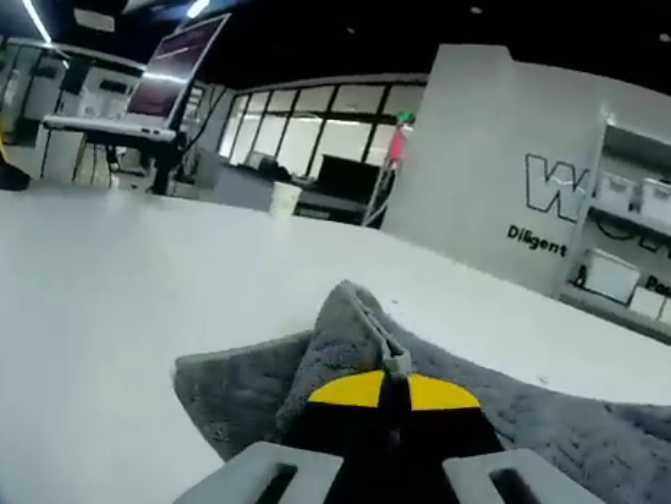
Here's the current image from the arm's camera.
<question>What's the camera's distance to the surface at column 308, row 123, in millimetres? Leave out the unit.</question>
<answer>4778</answer>
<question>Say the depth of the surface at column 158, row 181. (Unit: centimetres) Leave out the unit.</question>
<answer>62.7</answer>
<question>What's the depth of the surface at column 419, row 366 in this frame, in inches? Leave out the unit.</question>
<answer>7.4</answer>
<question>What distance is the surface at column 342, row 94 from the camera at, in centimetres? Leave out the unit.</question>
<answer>425.2</answer>
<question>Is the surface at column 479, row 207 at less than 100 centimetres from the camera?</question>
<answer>no</answer>
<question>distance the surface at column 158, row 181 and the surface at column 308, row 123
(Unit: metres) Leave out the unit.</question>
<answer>4.593</answer>
